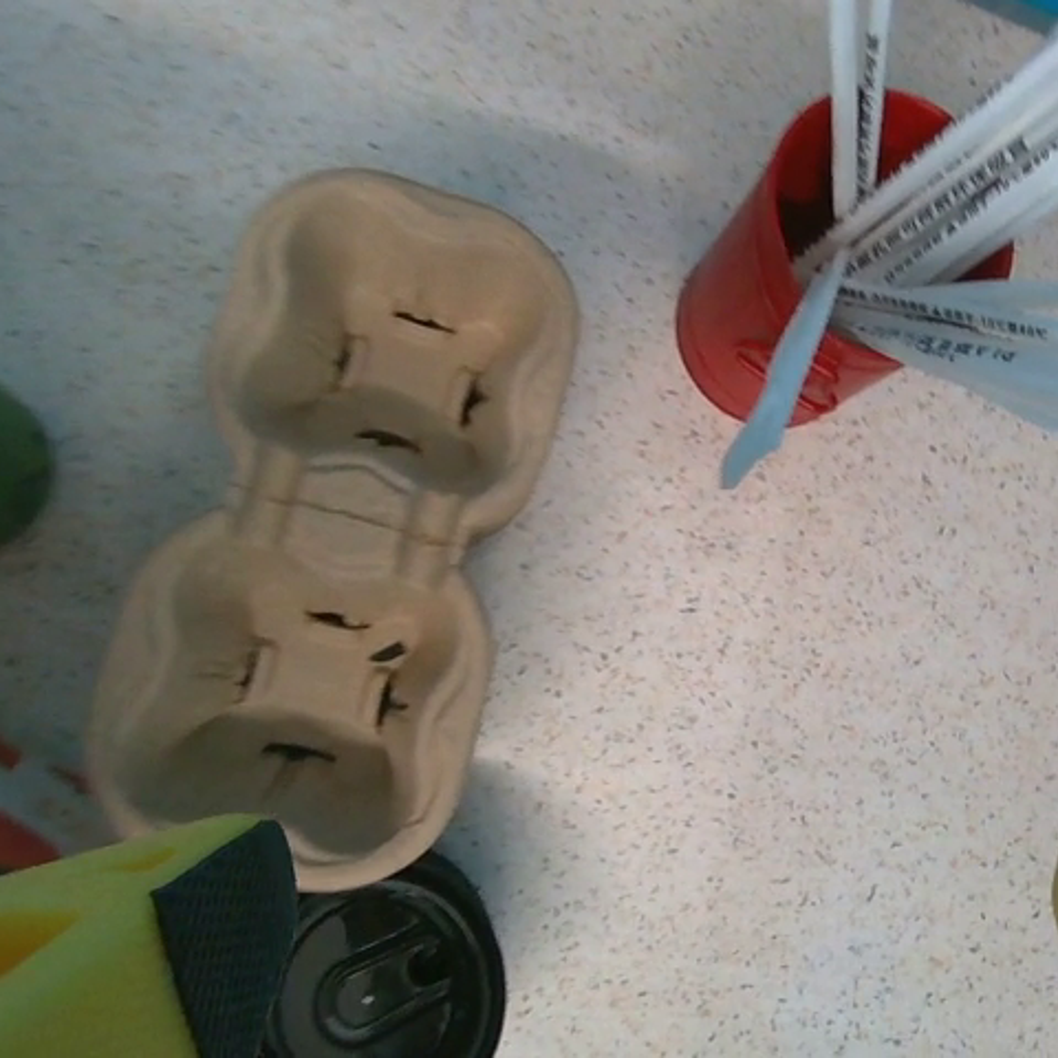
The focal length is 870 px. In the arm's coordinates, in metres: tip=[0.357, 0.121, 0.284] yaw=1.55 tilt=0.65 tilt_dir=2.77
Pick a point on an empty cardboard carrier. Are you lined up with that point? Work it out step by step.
Empty cardboard carrier: at (344, 508)
Going straight down, the gripper lands at: (498, 714)
Gap right in the image ≈ -0.053 m
Gap up in the image ≈ 0.066 m
Image right, in the arm's axes = (cos(yaw), sin(yaw)) = (cos(1.55), sin(1.55)) = (0.021, 1.000)
Image up, in the arm's axes = (-sin(yaw), cos(yaw)) = (-1.000, 0.021)
Move = gap right × image right + gap up × image up = -0.053 × (0.021, 1.000) + 0.066 × (-1.000, 0.021) = (-0.067, -0.052) m
Goal = tip + move = (0.357, 0.121) + (-0.067, -0.052) = (0.290, 0.069) m
Length of the move = √((-0.067)² + (-0.052)²) = 0.085 m
Lined up (within 0.02 m)? 0.085 ≥ 0.02, so no
